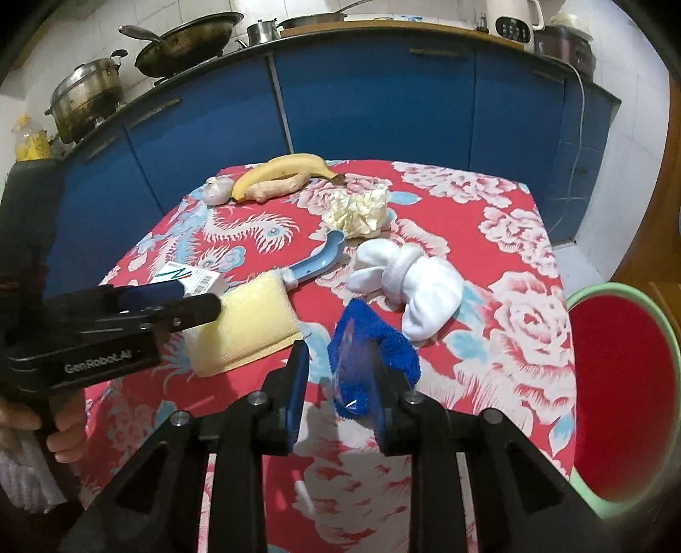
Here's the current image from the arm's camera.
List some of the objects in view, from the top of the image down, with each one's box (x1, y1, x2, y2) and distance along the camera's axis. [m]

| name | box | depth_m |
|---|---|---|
| yellow banana | [232, 154, 343, 202] | 0.352 |
| ginger root | [244, 173, 311, 203] | 0.323 |
| garlic bulb | [202, 176, 234, 206] | 0.334 |
| crumpled paper | [322, 188, 389, 239] | 0.215 |
| yellow sponge brush | [184, 271, 302, 377] | 0.171 |
| blue cloth | [327, 299, 420, 419] | 0.133 |

